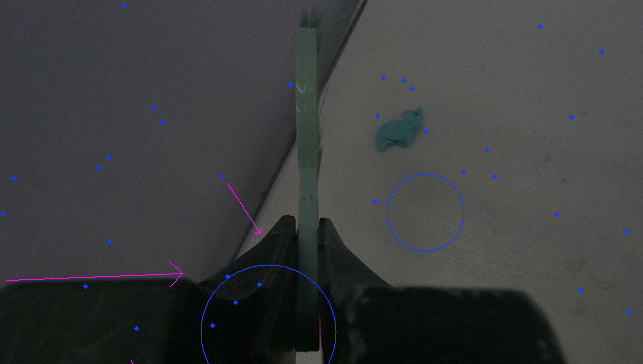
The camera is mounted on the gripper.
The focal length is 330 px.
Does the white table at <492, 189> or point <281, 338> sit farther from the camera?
the white table at <492, 189>

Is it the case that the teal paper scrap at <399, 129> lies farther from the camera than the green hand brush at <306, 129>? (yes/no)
yes

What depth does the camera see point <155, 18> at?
0.299 m

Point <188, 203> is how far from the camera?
0.400 m

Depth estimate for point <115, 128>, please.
0.303 m

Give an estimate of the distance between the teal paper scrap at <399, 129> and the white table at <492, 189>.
0.122 m

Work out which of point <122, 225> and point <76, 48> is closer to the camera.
point <76, 48>

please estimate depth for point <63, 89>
0.261 m

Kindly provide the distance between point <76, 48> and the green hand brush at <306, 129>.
0.244 m

